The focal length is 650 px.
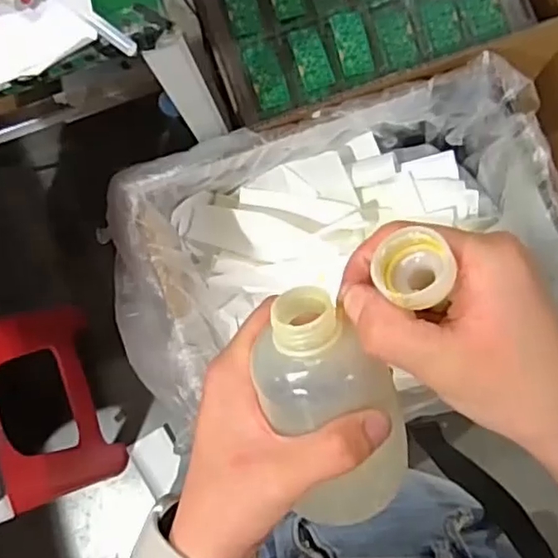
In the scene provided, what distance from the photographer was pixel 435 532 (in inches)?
16.57

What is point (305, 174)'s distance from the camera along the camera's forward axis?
98.9 cm

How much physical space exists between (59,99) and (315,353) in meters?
1.202

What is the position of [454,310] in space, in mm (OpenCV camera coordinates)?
(68, 12, 255)

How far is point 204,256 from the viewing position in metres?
1.048

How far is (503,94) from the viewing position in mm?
822

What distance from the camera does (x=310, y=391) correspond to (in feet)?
0.848

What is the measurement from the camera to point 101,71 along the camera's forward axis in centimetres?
126.7

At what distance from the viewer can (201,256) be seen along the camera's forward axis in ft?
3.441

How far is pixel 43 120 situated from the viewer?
52.59 inches

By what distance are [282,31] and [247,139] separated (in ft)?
0.906

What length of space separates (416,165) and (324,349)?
0.787m

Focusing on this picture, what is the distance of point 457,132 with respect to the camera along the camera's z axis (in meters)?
0.883

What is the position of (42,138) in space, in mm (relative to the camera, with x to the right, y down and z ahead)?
(-503, -297, 1350)

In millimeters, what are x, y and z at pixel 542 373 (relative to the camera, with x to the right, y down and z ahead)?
(100, 36, 250)

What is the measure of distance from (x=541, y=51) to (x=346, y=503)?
0.821m
